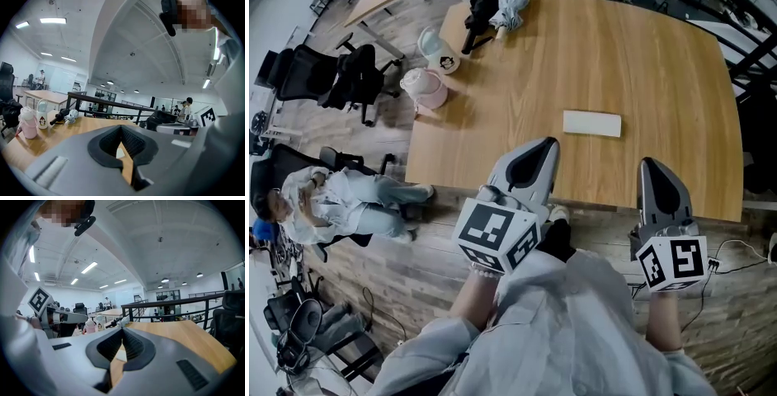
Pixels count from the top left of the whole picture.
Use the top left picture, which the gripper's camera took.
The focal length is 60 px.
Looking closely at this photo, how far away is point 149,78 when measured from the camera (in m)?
4.350

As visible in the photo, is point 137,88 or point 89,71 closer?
point 89,71

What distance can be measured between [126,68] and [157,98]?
4318 mm

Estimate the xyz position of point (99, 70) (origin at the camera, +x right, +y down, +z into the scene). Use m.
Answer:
(-1.833, -2.288, 4.676)

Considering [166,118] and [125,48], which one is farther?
[125,48]

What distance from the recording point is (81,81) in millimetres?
4284

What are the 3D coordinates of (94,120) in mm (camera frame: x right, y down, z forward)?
(-322, 308, 653)

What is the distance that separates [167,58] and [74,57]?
597.9 centimetres

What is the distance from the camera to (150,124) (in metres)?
0.792

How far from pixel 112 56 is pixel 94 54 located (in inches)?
75.69

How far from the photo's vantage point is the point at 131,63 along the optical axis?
3.233 meters

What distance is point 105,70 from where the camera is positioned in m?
4.544

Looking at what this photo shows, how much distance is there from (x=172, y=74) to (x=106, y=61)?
4.512m

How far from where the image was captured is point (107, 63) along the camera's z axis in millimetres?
3682

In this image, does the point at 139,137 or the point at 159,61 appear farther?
the point at 159,61

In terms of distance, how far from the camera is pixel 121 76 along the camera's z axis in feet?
16.956

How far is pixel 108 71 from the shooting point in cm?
470.5
